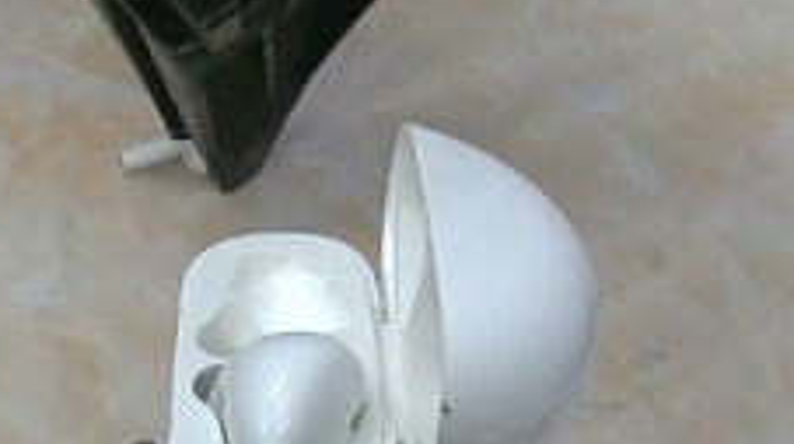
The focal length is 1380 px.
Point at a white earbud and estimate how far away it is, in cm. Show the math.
Location: (288, 400)
Edges: (225, 432), (365, 389)
Size in pixels = sqrt((365 - 225)^2 + (432 - 389)^2) = 146 px
Actual size: about 1.3 cm
Depth = focal length * actual size / size in pixels = 1380 * 1.3 / 146 = 12.3 cm
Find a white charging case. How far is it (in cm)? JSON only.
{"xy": [466, 330], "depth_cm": 11.7}
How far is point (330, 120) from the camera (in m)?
0.417
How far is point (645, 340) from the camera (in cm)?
36.9
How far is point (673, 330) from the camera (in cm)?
37.3
